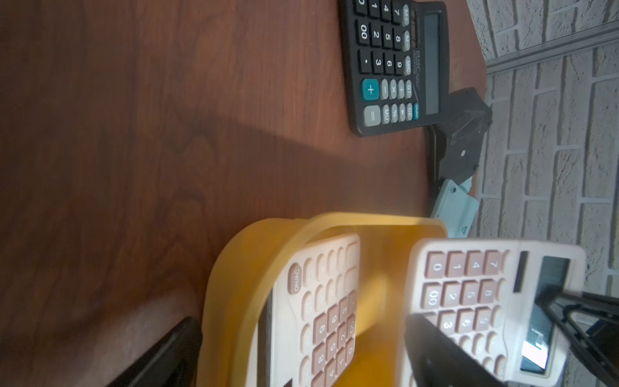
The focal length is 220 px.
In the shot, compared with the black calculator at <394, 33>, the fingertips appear lower.
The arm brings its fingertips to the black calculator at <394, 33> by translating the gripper 8.5 centimeters to the right, 12.7 centimeters up and 18.7 centimeters forward.
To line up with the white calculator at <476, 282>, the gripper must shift right.
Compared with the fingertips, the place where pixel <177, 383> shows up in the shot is lower.
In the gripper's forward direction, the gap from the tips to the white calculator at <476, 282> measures 5.7 centimeters.
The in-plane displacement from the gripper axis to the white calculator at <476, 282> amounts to 13.0 centimeters to the right and 3.9 centimeters down.
